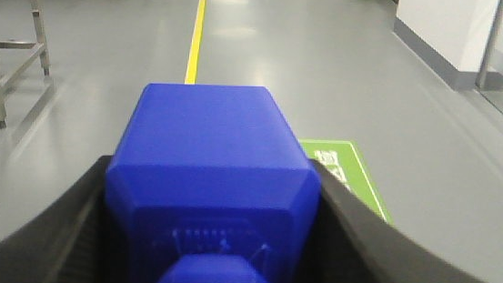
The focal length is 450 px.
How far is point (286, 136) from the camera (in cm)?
11.2
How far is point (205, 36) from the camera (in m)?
3.144
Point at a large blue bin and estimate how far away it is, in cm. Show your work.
Position in the image: (210, 174)
Opposite edges: (106, 202), (317, 178)
Span in the image = √((317 − 106)² + (202 − 178)²) = 212 px
True span ≈ 4.4 cm
Depth = focal length × true span ÷ span in the image = 450 × 4.4 ÷ 212 = 9.3 cm
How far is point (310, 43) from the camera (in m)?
3.086
